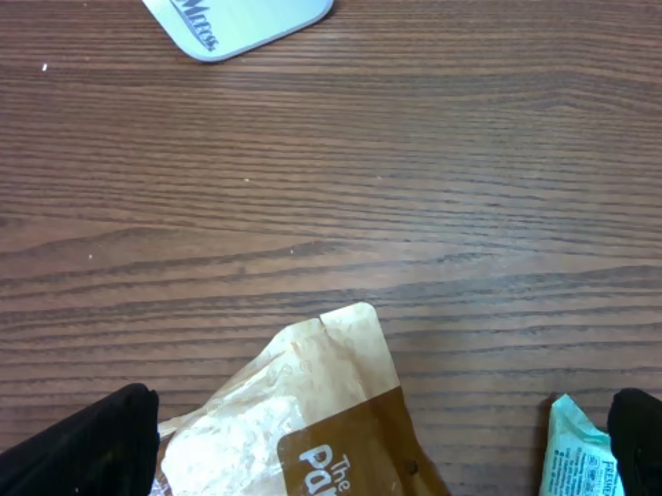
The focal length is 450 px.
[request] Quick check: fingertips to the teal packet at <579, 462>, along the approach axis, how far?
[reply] Approx. 5.5 cm.
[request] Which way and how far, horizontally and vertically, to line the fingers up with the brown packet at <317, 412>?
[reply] Left: 3.4 cm and down: 7.6 cm.
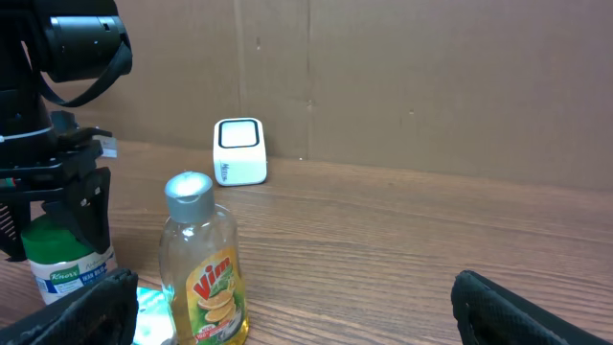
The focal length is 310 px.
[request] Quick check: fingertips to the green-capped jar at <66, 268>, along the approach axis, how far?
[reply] Approx. 13.0 cm.
